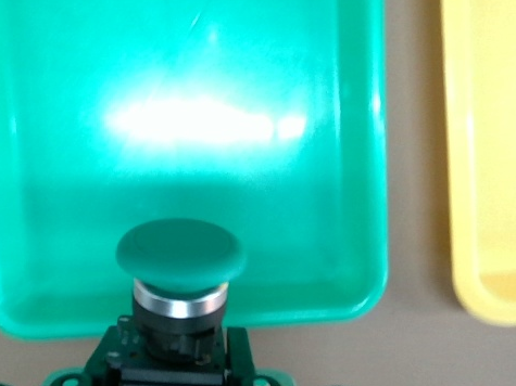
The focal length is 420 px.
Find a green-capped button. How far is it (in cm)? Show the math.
Location: (176, 255)
Endpoints: (116, 256), (244, 256)
Apparent span = 244 − 116 = 128 px
Physical span ≈ 4.0 cm
Depth = focal length × physical span ÷ apparent span = 420 × 4.0 ÷ 128 = 13.1 cm
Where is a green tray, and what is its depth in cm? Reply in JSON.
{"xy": [147, 79], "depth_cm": 26.9}
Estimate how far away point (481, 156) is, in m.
0.275
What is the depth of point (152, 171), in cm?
27.6
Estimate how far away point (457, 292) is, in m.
0.259
